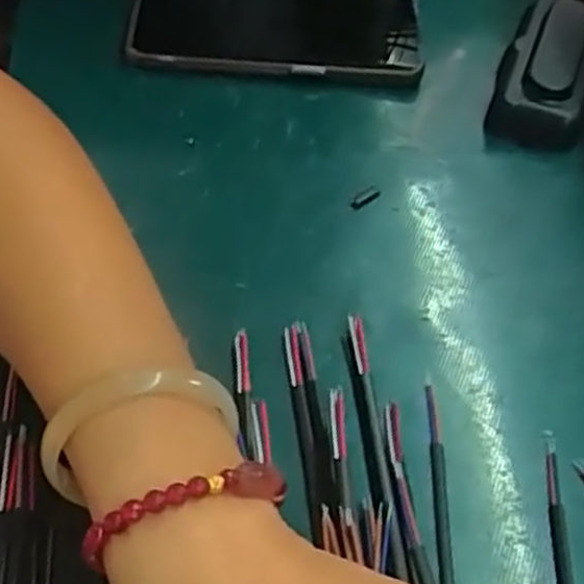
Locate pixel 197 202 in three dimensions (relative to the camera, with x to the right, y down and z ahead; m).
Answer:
(-0.046, -0.043, 0.395)

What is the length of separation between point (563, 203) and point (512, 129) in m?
0.050

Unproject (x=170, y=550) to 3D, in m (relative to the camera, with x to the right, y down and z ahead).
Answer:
(-0.031, 0.067, 0.202)

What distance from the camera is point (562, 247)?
40.0 centimetres

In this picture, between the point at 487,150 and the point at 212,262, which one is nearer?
the point at 212,262

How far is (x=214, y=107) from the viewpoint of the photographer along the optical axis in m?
0.435

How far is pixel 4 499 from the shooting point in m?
0.277

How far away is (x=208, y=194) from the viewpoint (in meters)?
0.398

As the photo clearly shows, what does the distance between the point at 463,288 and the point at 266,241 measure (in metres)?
0.096

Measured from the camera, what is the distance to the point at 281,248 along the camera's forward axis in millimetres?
378

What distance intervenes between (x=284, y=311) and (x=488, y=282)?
0.101 m

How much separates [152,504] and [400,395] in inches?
5.97

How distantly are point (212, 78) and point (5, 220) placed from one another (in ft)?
0.617

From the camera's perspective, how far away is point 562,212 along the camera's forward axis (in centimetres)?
41.1

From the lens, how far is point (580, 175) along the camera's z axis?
42.2 centimetres

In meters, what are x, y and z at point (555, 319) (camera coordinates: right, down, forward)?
(0.123, 0.013, 0.372)

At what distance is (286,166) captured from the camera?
0.413 m

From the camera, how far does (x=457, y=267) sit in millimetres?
382

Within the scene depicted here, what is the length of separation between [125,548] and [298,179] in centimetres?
24.3
